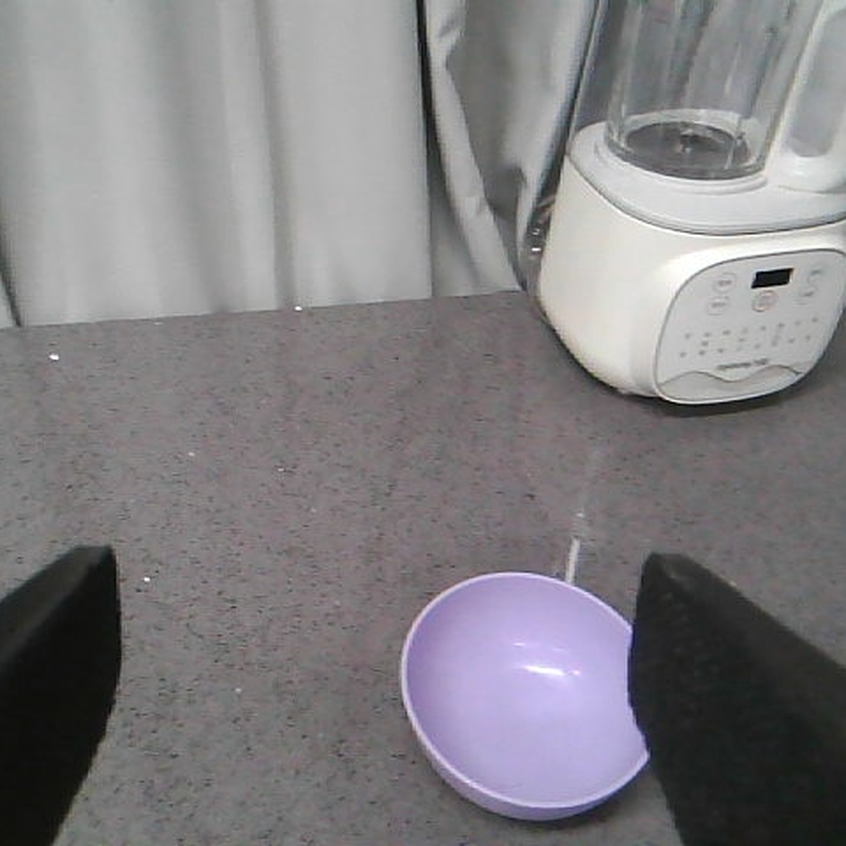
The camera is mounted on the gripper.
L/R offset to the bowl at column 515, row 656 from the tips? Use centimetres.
Right by 8.0 cm.
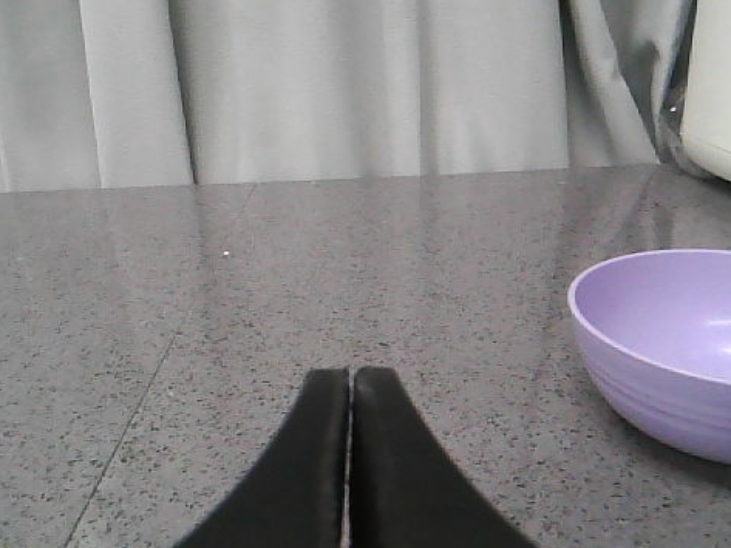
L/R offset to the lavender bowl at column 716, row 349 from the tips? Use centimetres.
Right by 17.6 cm.
